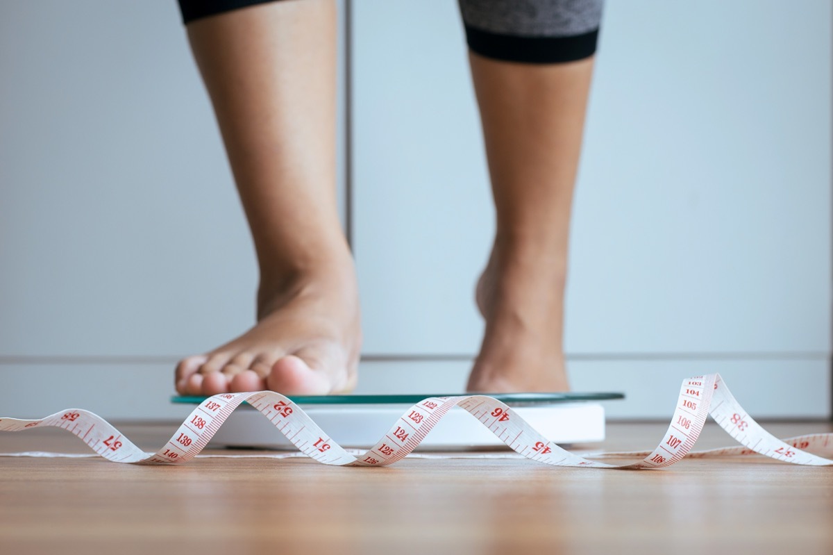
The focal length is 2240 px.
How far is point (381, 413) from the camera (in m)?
1.16
